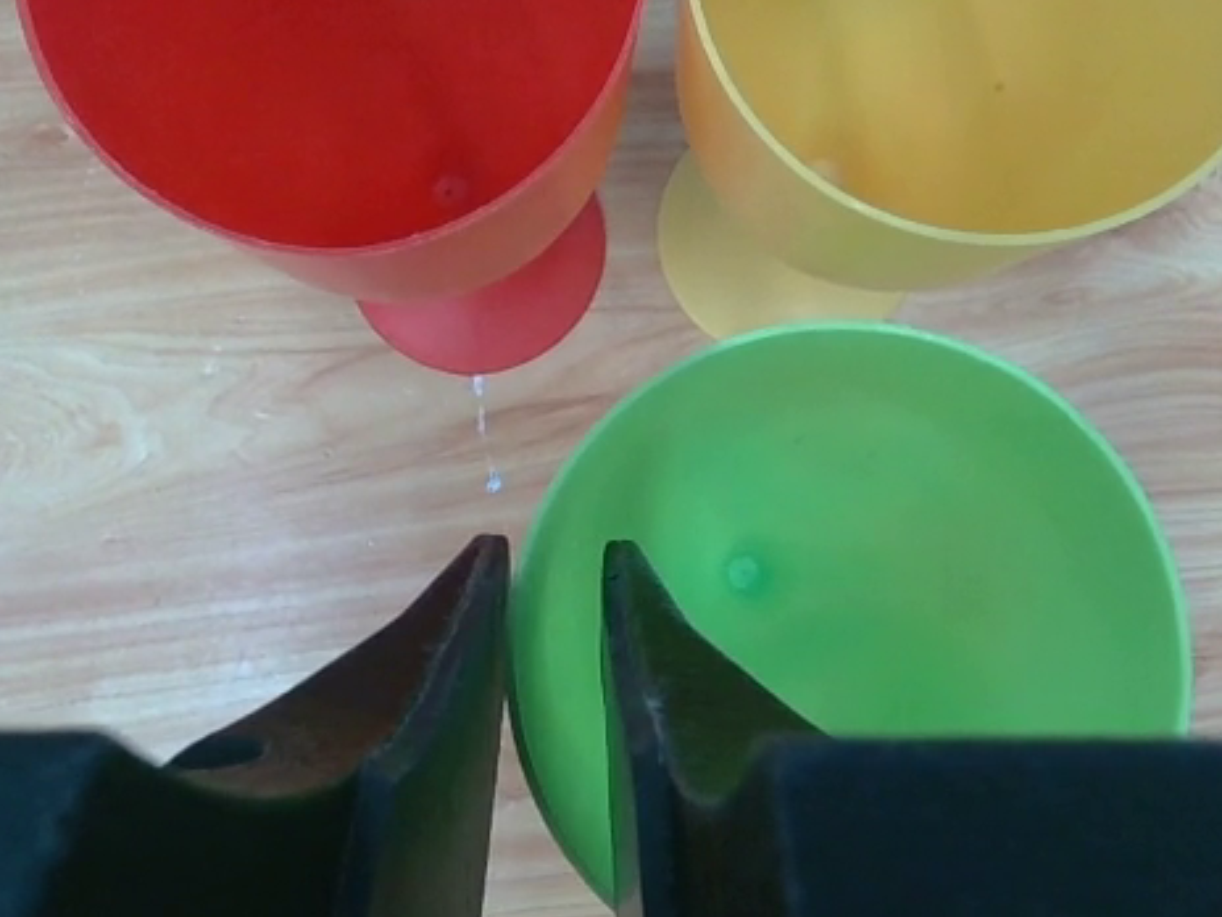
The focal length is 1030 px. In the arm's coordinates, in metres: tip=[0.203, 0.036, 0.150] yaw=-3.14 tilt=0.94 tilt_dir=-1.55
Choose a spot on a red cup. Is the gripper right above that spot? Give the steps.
Red cup: at (338, 30)
Spot straight below the gripper: (553, 567)
Error right in the image ≈ -0.044 m
Error up in the image ≈ 0.100 m
Image right, in the arm's axes = (cos(yaw), sin(yaw)) = (cos(-3.14), sin(-3.14)) = (-1.000, -0.002)
Image up, in the arm's axes = (-sin(yaw), cos(yaw)) = (0.002, -1.000)
Move = error right × image right + error up × image up = -0.044 × (-1.000, -0.002) + 0.100 × (0.002, -1.000) = (0.044, -0.100) m
Target = tip + move = (0.203, 0.036) + (0.044, -0.100) = (0.247, -0.064) m
Distance to move = √(0.044² + (-0.100)²) = 0.109 m
Lined up (within 0.02 m)? 0.109 ≥ 0.02, so no
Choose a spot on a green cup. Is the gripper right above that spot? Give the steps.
Green cup: at (873, 507)
Spot straight below the gripper: (553, 567)
Error right in the image ≈ 0.052 m
Error up in the image ≈ 0.009 m
Image right, in the arm's axes = (cos(yaw), sin(yaw)) = (cos(-3.14), sin(-3.14)) = (-1.000, -0.002)
Image up, in the arm's axes = (-sin(yaw), cos(yaw)) = (0.002, -1.000)
Move = error right × image right + error up × image up = 0.052 × (-1.000, -0.002) + 0.009 × (0.002, -1.000) = (-0.052, -0.009) m
Target = tip + move = (0.203, 0.036) + (-0.052, -0.009) = (0.151, 0.027) m
Distance to move = √((-0.052)² + (-0.009)²) = 0.053 m
Lined up (within 0.02 m)? 0.053 ≥ 0.02, so no
